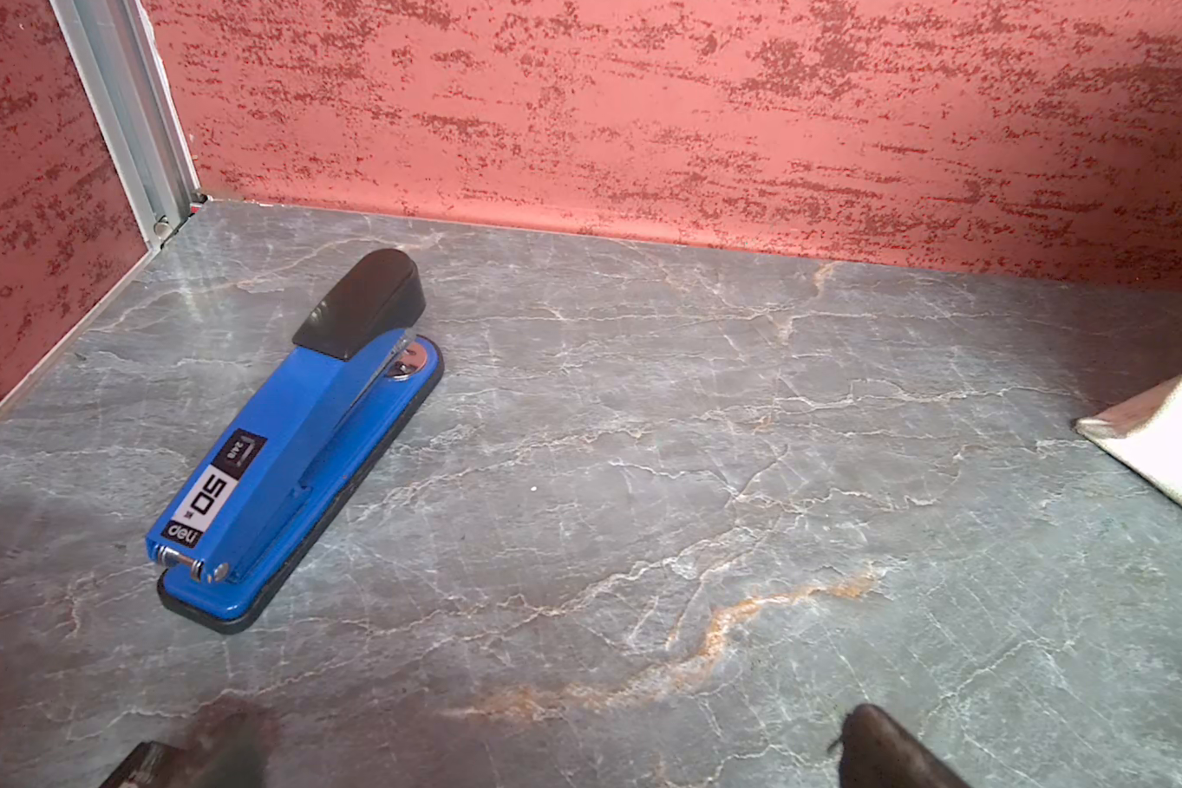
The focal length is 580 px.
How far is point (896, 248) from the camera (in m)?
0.440
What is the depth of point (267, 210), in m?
0.401
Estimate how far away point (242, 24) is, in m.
0.369
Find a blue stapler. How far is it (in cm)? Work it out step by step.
Position in the image: (318, 423)
Endpoints: (248, 401), (357, 485)
Apparent size = sqrt((357 - 248)^2 + (485 - 401)^2) = 138 px
Real size: about 5.3 cm
Distance from the camera = focal length * real size / apparent size = 580 * 5.3 / 138 = 22.3 cm
